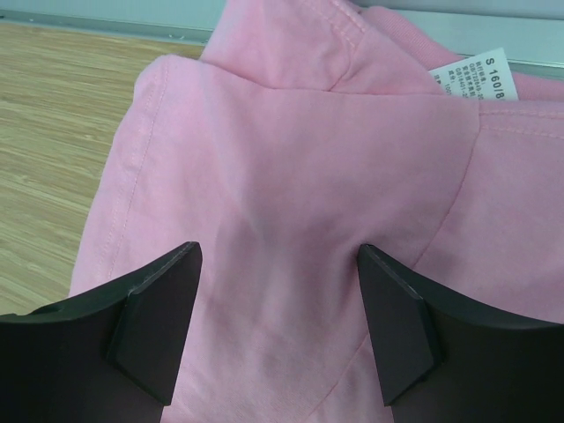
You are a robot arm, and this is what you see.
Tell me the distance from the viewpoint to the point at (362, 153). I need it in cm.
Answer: 15.1 cm
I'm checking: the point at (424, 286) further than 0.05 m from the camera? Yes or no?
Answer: yes
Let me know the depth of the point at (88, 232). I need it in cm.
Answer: 19.9 cm
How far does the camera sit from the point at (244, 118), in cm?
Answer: 16.8 cm
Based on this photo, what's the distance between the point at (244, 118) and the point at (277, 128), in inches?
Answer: 0.7 in
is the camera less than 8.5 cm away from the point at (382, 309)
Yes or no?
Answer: no
